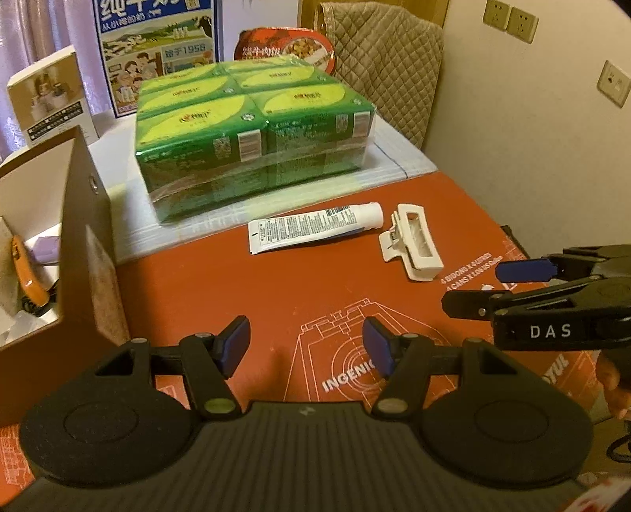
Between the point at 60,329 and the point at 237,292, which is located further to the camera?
the point at 237,292

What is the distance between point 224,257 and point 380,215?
0.16m

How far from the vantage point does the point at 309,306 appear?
0.845 ft

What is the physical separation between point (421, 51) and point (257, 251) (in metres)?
0.76

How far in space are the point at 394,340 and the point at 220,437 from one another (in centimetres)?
7.6

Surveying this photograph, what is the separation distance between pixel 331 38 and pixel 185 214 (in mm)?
531

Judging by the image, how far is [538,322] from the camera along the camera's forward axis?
0.10 metres

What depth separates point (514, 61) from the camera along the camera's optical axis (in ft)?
1.73

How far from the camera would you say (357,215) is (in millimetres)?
296

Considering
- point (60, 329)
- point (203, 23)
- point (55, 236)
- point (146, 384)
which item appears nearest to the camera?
point (146, 384)

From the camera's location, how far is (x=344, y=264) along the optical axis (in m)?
0.29

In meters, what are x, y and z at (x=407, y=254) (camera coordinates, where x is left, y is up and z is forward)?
(-0.099, -0.004, 0.281)

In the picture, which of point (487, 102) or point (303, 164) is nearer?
point (303, 164)

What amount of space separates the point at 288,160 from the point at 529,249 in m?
0.82

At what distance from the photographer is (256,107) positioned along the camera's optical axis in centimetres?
28.5

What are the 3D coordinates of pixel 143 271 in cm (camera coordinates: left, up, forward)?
(16.6, -2.2, 26.5)

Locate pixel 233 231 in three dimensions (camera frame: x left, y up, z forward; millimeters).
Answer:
(78, 19, 304)

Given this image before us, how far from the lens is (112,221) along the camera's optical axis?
0.30m

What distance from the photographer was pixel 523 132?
0.61 metres

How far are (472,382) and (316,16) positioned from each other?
735 millimetres

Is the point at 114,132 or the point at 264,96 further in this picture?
the point at 114,132

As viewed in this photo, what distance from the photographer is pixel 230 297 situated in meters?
0.26

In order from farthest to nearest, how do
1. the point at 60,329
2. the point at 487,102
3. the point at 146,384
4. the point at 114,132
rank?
1. the point at 487,102
2. the point at 114,132
3. the point at 60,329
4. the point at 146,384
